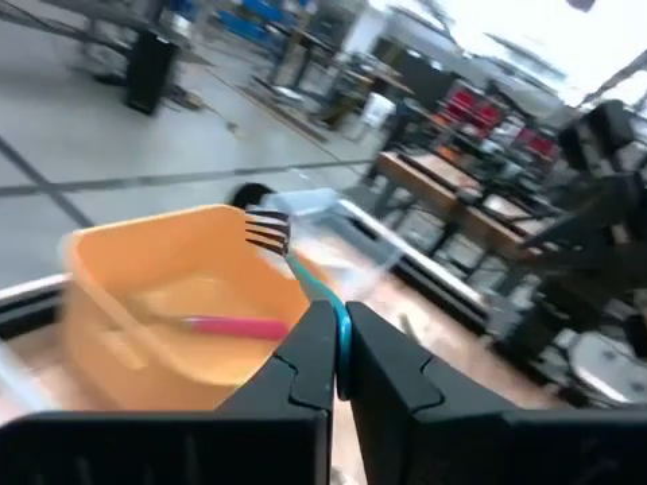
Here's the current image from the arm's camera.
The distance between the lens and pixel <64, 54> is 3.43 m.
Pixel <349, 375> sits 0.09 m from the camera.
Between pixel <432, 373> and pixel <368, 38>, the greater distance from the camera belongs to pixel <368, 38>.
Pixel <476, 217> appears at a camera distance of 1.60 m.
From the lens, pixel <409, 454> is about 0.06 m away.
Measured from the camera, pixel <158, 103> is 3.34 m away.
